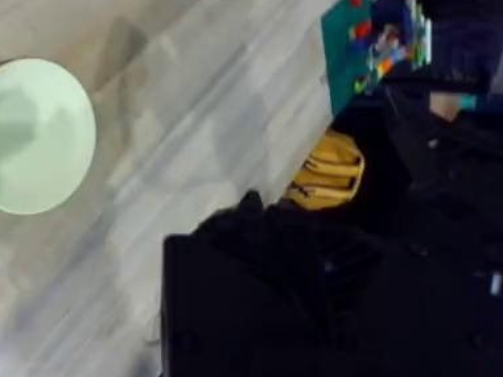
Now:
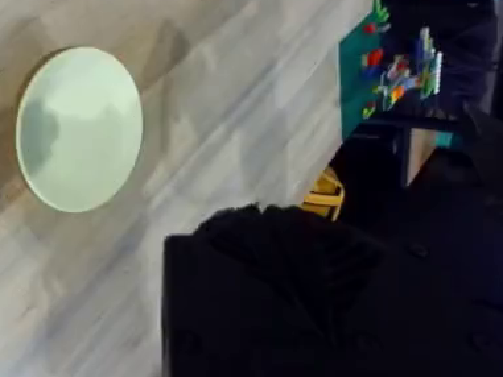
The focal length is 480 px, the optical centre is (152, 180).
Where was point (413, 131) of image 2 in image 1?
[432, 93]
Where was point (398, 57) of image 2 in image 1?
[388, 26]
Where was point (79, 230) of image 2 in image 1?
[40, 228]
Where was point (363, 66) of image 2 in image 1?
[351, 39]
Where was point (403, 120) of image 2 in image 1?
[421, 84]
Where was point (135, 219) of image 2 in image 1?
[99, 213]
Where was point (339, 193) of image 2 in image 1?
[359, 163]
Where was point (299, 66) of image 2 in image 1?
[274, 47]
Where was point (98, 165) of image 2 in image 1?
[52, 167]
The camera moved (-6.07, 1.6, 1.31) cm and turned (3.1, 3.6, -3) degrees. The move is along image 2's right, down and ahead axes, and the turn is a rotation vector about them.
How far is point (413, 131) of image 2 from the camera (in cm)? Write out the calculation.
In image 1: (432, 93)
Lens distortion: small
With the camera's turn undone = (432, 93) rotated by (-3.1, -3.6, 3) degrees = (394, 135)
Parallax in x = 394 - 413 = -19 px
Pixels from centre = 394 - 152 = 242 px
Depth = (focal length * move right - pixels from centre * move ahead) / parallax = (480 * (-6.07) - 242 * 1.31) / (-19) = (-2913.6 - 317.02) / (-19) = -3230.62 / (-19) = 170.0 cm
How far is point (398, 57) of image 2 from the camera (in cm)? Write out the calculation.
In image 1: (388, 26)
Lens distortion: small
With the camera's turn undone = (388, 26) rotated by (-3.1, -3.6, 3) degrees = (355, 69)
Parallax in x = 355 - 398 = -43 px
Pixels from centre = 355 - 152 = 203 px
Depth = (focal length * move right - pixels from centre * move ahead) / parallax = (480 * (-6.07) - 203 * 1.31) / (-43) = (-2913.6 - 265.93) / (-43) = -3179.53 / (-43) = 73.9 cm
